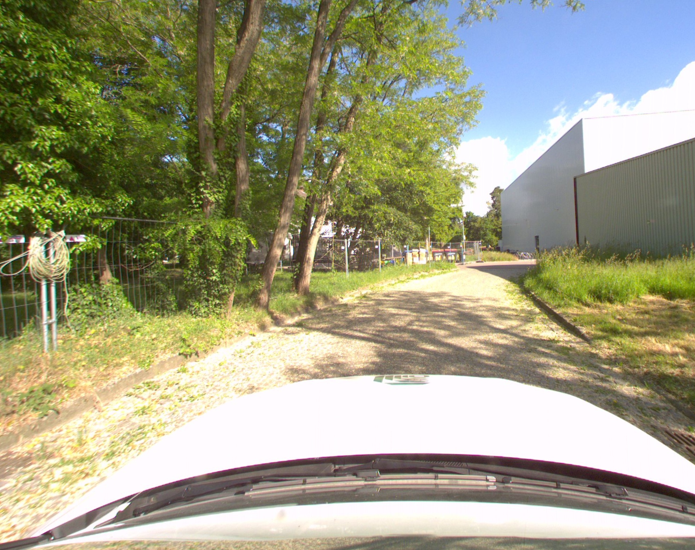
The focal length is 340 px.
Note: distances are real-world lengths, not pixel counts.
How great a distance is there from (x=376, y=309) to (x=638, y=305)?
593 cm

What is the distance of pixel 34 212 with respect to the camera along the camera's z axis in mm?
4462

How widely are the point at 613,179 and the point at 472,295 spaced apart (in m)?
11.5

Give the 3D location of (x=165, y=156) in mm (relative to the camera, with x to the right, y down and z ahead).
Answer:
(-2835, -1888, 5810)

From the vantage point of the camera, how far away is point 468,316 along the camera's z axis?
7402 mm

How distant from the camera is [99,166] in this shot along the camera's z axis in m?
5.36

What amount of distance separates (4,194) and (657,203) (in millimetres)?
17872

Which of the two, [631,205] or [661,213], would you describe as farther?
[631,205]

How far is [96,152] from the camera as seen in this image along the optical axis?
4735 millimetres

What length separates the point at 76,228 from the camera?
501 centimetres

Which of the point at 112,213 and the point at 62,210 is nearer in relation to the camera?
the point at 62,210

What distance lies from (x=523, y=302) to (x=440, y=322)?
366 centimetres

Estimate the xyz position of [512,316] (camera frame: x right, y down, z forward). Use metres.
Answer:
(3.69, 0.92, 7.21)

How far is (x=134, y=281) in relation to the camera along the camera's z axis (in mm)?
6899

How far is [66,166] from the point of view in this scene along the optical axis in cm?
449

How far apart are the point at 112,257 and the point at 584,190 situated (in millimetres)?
22079

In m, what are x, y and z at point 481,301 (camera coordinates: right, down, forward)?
(3.78, 0.75, 9.21)

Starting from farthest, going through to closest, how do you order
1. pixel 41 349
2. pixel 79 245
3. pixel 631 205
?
pixel 631 205 > pixel 79 245 > pixel 41 349

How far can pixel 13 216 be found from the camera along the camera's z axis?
4215 mm

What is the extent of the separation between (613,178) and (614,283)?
453 inches

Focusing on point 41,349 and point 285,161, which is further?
point 285,161

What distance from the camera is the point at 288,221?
7744mm

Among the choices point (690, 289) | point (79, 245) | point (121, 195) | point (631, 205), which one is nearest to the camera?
point (79, 245)
